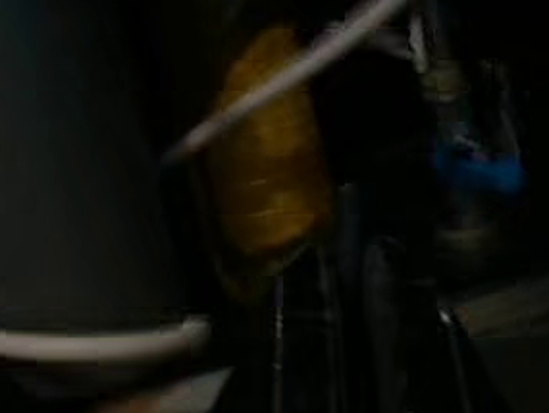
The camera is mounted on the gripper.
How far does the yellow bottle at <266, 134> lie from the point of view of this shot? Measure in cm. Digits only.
46.2
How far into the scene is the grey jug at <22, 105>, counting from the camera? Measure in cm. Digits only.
37.9
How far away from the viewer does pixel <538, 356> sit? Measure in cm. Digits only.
42.0
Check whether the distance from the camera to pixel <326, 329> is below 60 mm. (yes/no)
no
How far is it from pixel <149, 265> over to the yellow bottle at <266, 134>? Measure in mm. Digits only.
105
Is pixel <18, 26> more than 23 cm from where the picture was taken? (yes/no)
yes
